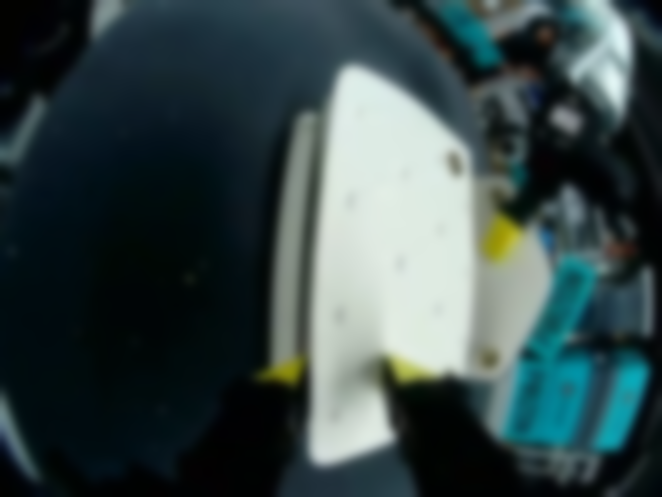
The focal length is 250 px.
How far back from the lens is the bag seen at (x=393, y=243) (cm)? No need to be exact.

approx. 12 cm

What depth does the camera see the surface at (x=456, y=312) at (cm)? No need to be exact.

approx. 15 cm

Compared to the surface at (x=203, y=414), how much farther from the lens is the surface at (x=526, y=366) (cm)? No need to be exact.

approx. 49 cm

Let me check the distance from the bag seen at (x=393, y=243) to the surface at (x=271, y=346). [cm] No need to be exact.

approx. 9 cm

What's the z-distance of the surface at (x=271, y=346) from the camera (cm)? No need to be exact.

approx. 13 cm

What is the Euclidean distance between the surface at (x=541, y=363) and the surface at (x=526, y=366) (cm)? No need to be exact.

approx. 6 cm

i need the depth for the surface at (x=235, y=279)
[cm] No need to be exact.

approx. 13 cm

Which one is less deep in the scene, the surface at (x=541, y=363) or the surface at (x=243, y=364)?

the surface at (x=243, y=364)

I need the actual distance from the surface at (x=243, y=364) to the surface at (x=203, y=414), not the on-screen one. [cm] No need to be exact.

approx. 4 cm

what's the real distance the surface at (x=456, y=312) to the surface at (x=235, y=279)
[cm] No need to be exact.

approx. 14 cm

